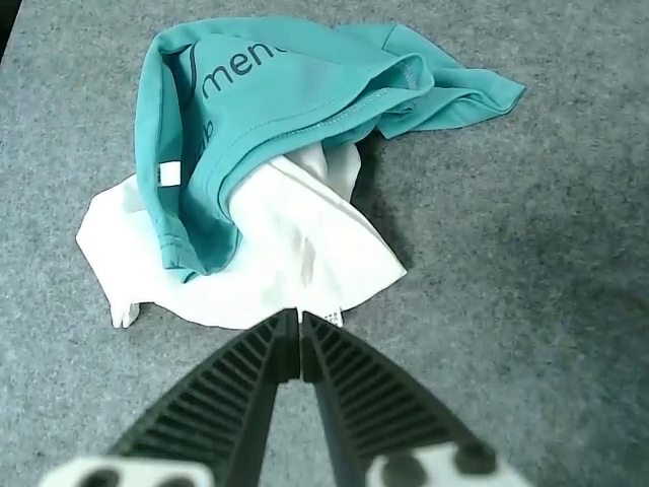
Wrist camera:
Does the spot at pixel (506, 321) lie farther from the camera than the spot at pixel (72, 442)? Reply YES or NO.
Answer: NO
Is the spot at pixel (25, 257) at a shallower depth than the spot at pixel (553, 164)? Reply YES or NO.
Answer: NO
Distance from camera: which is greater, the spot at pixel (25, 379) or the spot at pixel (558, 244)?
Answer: The spot at pixel (25, 379) is more distant.
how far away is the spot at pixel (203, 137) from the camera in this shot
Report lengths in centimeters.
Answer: Roughly 30 cm from the viewpoint.
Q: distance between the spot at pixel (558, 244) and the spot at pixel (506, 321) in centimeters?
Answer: Close to 6 cm.
